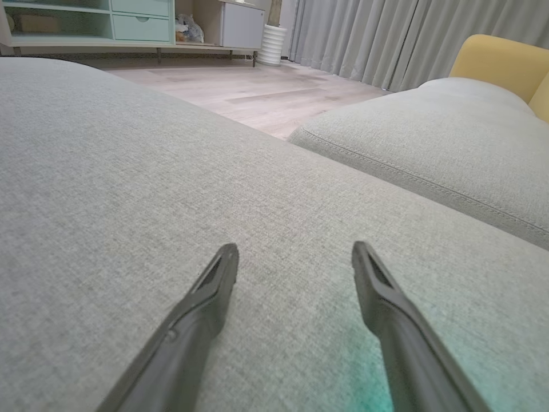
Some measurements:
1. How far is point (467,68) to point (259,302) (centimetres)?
273.6
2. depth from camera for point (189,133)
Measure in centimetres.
23.3
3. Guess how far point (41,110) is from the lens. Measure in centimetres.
22.8
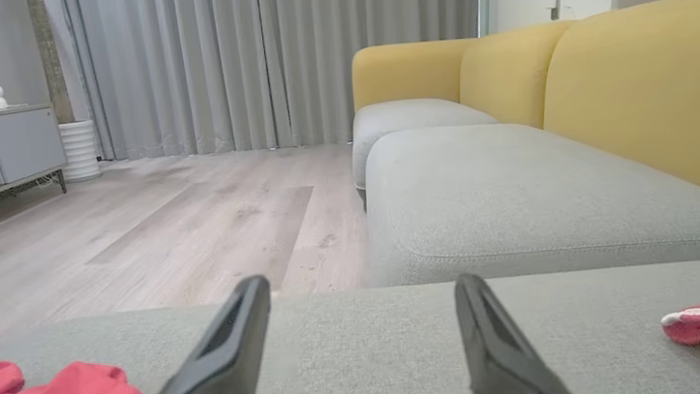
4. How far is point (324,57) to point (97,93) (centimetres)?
171.8
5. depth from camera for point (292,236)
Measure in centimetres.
171.3
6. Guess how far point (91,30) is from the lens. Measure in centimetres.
355.1
